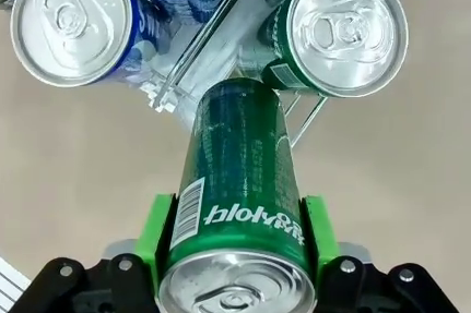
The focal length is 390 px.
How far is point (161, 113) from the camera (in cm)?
29.0
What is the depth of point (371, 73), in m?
0.15
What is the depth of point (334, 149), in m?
0.30
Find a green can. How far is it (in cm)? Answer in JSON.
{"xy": [235, 283], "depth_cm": 10.8}
